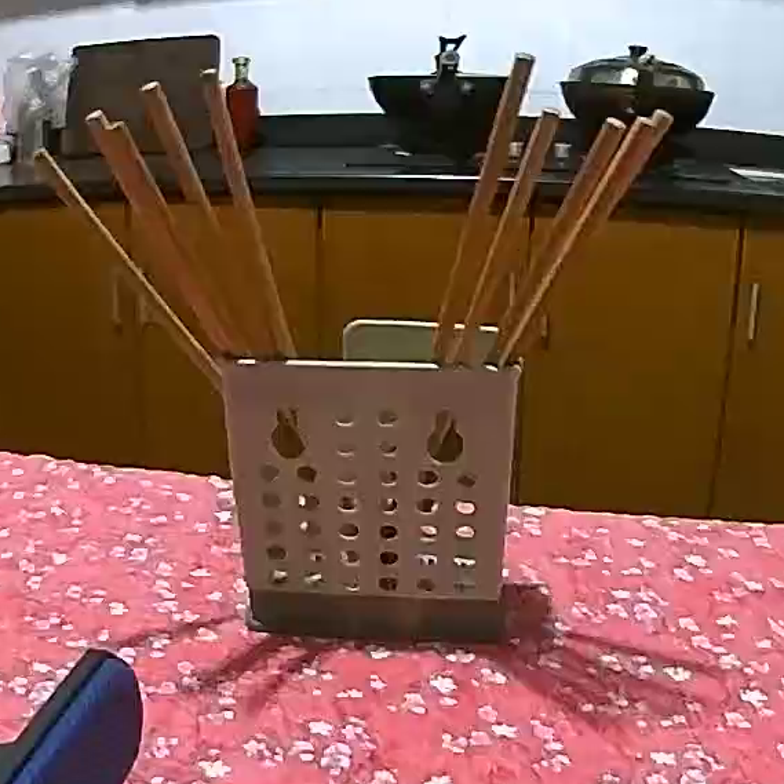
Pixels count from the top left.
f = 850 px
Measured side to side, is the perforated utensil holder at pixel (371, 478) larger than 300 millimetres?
No.

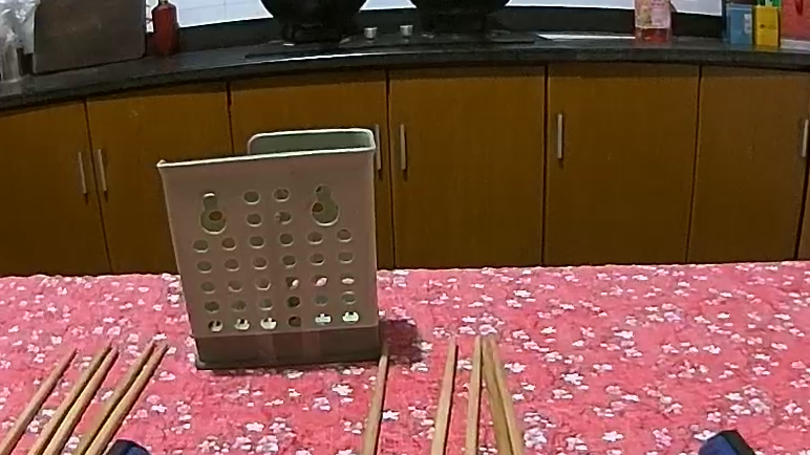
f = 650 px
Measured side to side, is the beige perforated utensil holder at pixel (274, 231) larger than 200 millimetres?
No.

